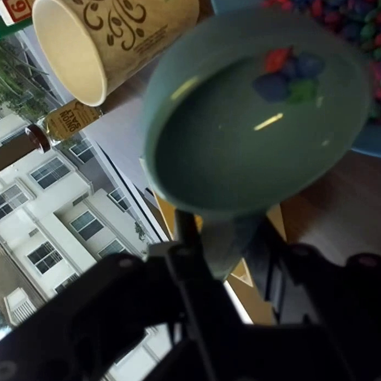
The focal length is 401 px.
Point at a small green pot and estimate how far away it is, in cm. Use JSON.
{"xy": [239, 150], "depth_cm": 12.8}
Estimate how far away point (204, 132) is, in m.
0.125
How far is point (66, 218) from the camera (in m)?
5.269
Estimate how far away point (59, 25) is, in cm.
31.2
